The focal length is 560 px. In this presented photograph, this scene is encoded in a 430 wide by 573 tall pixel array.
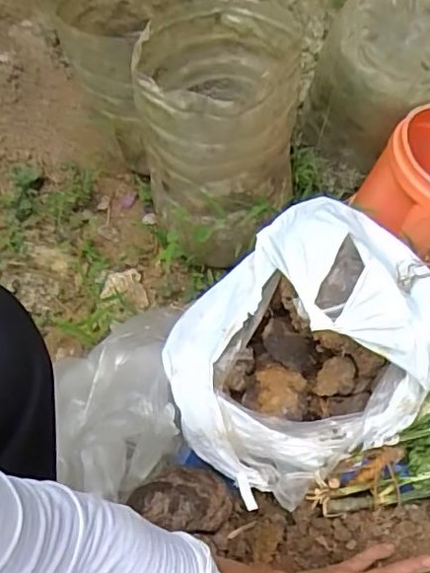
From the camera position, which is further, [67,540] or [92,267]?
[92,267]

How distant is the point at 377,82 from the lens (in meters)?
0.72

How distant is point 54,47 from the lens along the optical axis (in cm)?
106.9

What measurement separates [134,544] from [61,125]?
0.83 m

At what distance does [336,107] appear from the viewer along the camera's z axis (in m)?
0.79

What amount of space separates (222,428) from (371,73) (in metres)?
0.46

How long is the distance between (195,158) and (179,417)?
0.30 m

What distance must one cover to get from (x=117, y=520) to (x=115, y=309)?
472 millimetres

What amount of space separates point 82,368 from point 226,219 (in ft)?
0.89

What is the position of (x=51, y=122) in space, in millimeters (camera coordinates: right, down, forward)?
(-275, -270, 1027)

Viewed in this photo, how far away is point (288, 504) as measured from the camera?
57.4 centimetres

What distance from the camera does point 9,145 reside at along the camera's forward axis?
3.368ft

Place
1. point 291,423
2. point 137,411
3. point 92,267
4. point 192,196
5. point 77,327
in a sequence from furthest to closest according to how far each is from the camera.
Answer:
point 92,267 → point 77,327 → point 192,196 → point 291,423 → point 137,411

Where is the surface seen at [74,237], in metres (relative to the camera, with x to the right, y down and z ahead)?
(-0.222, -0.072, 0.931)

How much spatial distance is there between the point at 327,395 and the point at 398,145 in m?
0.31

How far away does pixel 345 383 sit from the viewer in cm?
62.8

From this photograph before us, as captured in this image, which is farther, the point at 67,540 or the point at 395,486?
the point at 395,486

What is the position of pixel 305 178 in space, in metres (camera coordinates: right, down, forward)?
(0.130, -0.148, 0.815)

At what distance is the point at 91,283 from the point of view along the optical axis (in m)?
0.85

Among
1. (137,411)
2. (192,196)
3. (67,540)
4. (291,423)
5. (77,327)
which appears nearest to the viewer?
(67,540)

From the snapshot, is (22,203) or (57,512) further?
(22,203)

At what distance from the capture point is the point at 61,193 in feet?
3.16

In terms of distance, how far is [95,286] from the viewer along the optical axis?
0.84m
